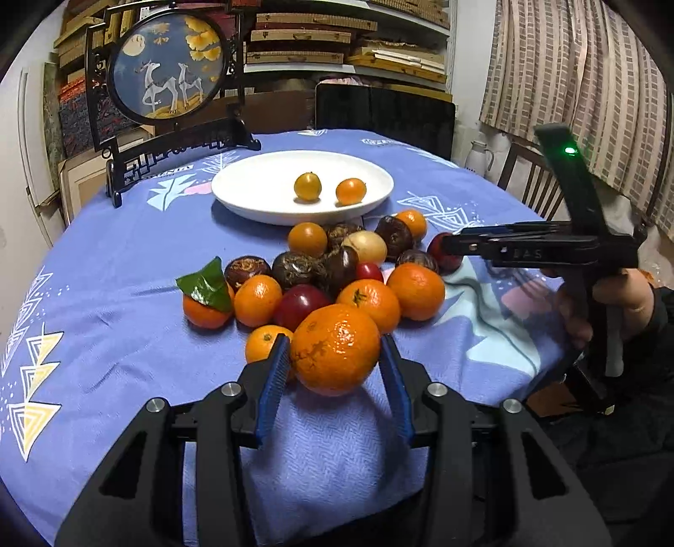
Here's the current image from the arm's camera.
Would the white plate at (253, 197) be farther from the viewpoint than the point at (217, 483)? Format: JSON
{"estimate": true}
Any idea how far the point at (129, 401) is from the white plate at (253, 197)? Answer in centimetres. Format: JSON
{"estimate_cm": 30.0}
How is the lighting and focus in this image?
The scene is evenly lit and the fruit looks reasonably sharp.
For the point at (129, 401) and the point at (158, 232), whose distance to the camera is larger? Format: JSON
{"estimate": "point at (158, 232)"}
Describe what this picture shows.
A black gripper holds an orange over a table with a blue patterned cloth, where a pile of mixed fruit sits in front of a white plate holding two small orange fruits, while a hand at the right holds another black device.
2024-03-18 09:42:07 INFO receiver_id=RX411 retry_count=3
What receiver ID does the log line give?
The receiver ID is RX411.
